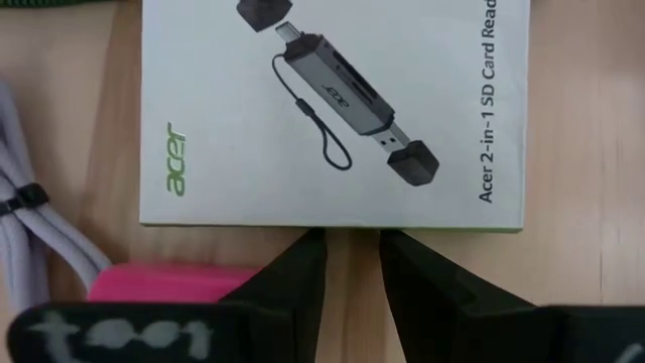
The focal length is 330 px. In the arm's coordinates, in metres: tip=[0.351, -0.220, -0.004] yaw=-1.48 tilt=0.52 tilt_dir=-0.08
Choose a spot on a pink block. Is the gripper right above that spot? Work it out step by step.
Pink block: at (165, 282)
Spot straight below the gripper: (354, 241)
Offset right in the image ≈ -0.054 m
Offset up in the image ≈ -0.010 m
Image right, in the arm's axes = (cos(yaw), sin(yaw)) = (cos(-1.48), sin(-1.48)) = (0.091, -0.996)
Image up, in the arm's axes = (-sin(yaw), cos(yaw)) = (0.996, 0.091)
Move = offset right · image right + offset up · image up = -0.054 · (0.091, -0.996) + (-0.010) · (0.996, 0.091) = (-0.015, 0.053) m
Goal = tip + move = (0.351, -0.220) + (-0.015, 0.053) = (0.336, -0.167) m
Distance to move = √((-0.015)² + 0.053²) = 0.055 m
Lined up (within 0.02 m)? 0.055 ≥ 0.02, so no
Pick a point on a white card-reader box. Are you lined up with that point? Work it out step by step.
White card-reader box: at (333, 111)
Spot straight below the gripper: (354, 241)
Offset right in the image ≈ -0.010 m
Offset up in the image ≈ 0.037 m
Image right, in the arm's axes = (cos(yaw), sin(yaw)) = (cos(-1.48), sin(-1.48)) = (0.091, -0.996)
Image up, in the arm's axes = (-sin(yaw), cos(yaw)) = (0.996, 0.091)
Move = offset right · image right + offset up · image up = -0.010 · (0.091, -0.996) + 0.037 · (0.996, 0.091) = (0.036, 0.013) m
Goal = tip + move = (0.351, -0.220) + (0.036, 0.013) = (0.387, -0.207) m
Distance to move = √(0.036² + 0.013²) = 0.038 m
Lined up (within 0.02 m)? 0.038 ≥ 0.02, so no
